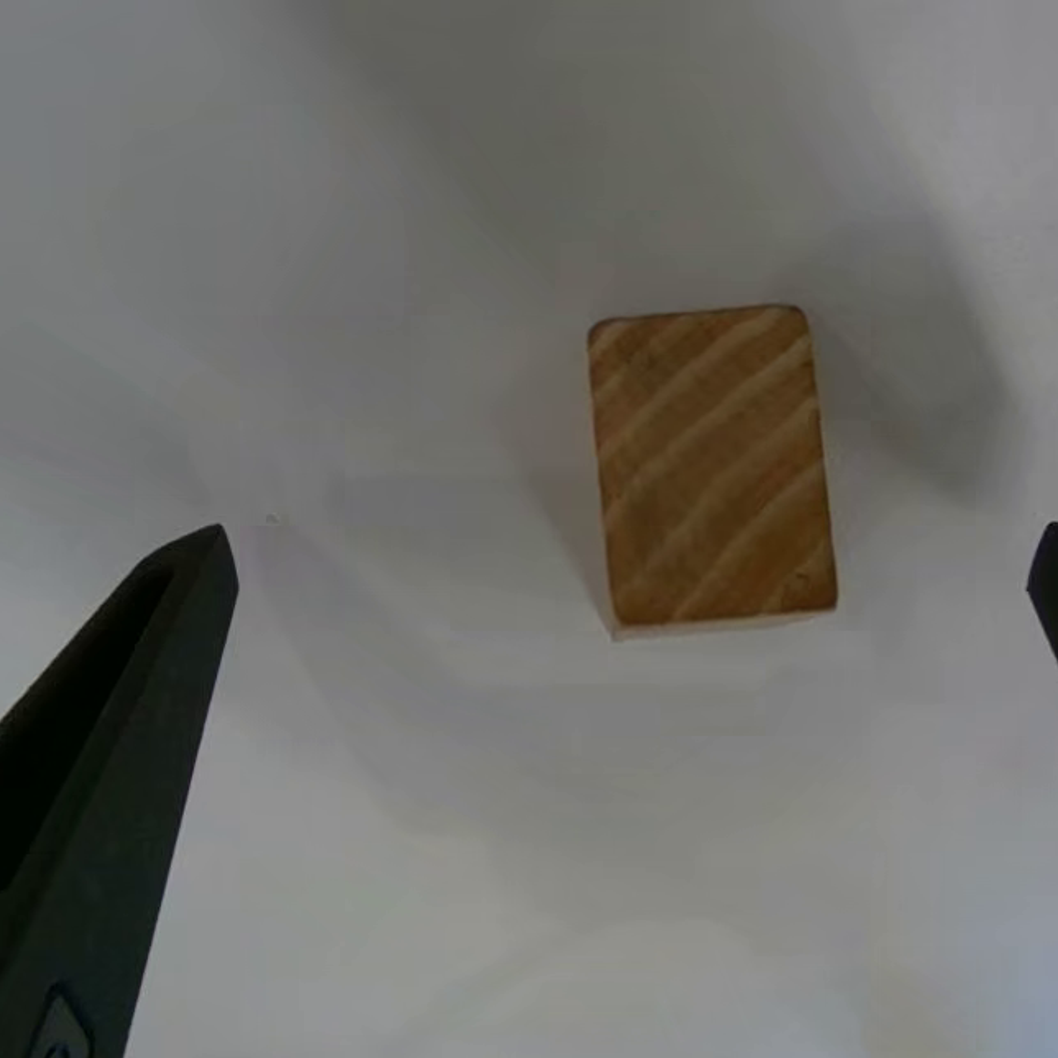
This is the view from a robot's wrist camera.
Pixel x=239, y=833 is 0.0 cm above the table.
